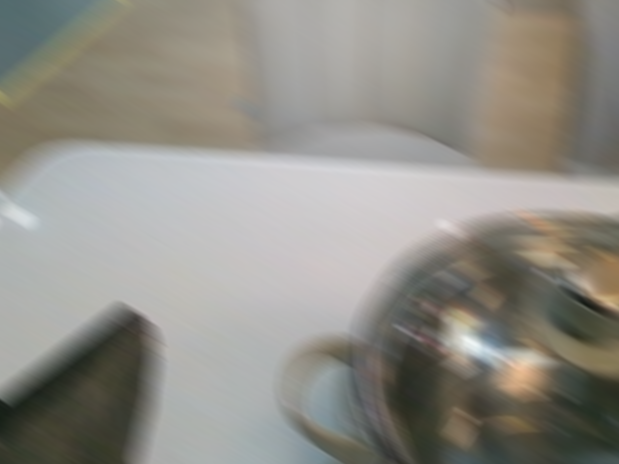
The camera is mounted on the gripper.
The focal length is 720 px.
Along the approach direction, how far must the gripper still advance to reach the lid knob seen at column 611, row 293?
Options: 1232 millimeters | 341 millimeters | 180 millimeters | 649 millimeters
180 millimeters
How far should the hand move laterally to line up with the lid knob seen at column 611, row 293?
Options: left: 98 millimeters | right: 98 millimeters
right: 98 millimeters
